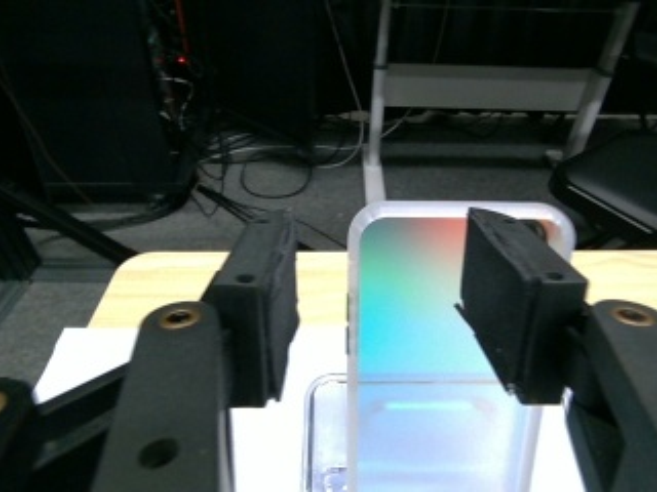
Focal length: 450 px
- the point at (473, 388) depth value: 16.5 centimetres
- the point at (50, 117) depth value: 123.1 centimetres
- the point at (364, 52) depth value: 154.5 centimetres
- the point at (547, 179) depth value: 158.7 centimetres
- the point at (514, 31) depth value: 147.8 centimetres
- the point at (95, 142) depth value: 129.7 centimetres
